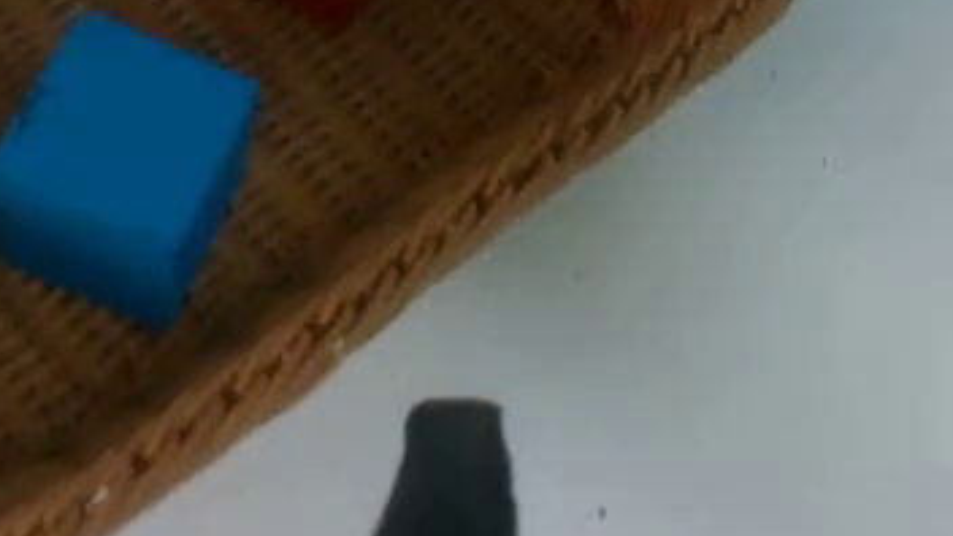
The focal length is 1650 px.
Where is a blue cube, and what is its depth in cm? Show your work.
Position in the image: (115, 174)
Edge pixels: (63, 286), (170, 46)
Span in the image = sqrt((170 - 63)^2 + (286 - 46)^2) = 263 px
True span ≈ 6.4 cm
Distance from the camera = focal length * true span / span in the image = 1650 * 6.4 / 263 = 40.2 cm
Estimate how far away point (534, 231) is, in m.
0.459
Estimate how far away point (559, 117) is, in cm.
40.3
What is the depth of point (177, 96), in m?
0.392
